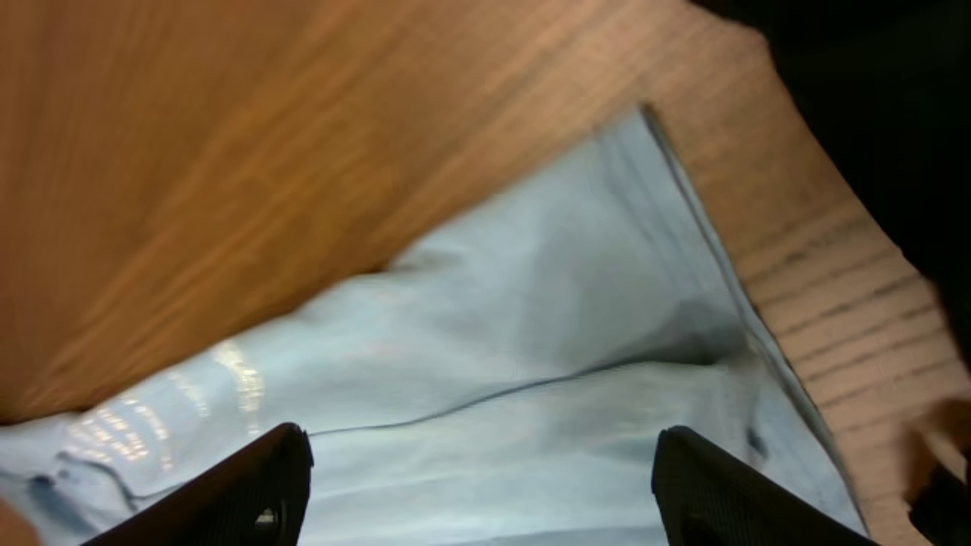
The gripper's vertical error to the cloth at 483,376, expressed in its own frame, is 7 cm down.
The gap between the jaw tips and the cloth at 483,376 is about 13 cm.
